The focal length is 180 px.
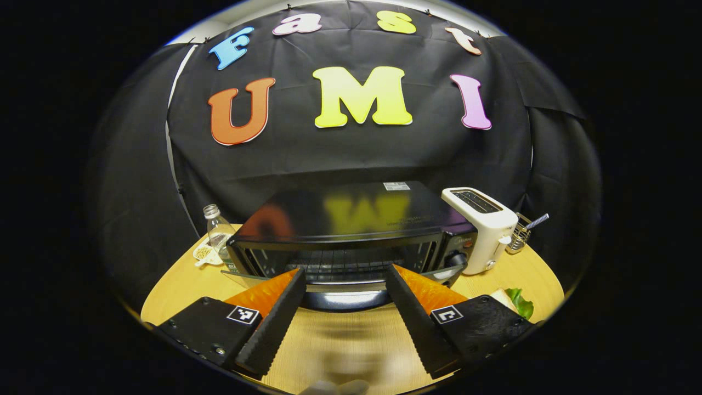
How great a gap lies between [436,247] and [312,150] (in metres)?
0.503

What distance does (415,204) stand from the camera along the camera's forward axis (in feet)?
0.790

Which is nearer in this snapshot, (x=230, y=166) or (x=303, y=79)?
(x=303, y=79)

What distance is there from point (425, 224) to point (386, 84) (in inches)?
23.04

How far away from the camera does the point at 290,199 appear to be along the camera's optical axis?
292 millimetres

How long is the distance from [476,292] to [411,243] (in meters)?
0.251

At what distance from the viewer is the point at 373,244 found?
170mm

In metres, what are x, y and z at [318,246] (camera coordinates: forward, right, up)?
(0.171, -0.030, -0.052)

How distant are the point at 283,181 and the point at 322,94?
37.3 cm

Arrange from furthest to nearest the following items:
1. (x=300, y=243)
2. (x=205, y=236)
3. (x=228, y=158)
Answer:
(x=228, y=158) → (x=205, y=236) → (x=300, y=243)

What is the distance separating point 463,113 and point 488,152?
8.61 inches

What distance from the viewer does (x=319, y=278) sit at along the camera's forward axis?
27.8 cm

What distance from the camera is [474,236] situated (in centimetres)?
16.5

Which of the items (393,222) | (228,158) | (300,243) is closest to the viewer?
(300,243)

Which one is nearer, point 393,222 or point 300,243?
point 300,243

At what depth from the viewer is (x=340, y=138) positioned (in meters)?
0.542

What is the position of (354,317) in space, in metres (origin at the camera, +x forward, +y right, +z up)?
(0.237, 0.010, -0.225)

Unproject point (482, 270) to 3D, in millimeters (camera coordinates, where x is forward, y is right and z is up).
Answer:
(259, 280, -165)

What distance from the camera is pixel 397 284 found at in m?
0.117

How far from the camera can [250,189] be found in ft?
1.918

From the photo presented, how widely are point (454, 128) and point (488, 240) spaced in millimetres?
517

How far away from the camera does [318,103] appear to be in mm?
499

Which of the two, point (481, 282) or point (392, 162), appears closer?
point (481, 282)
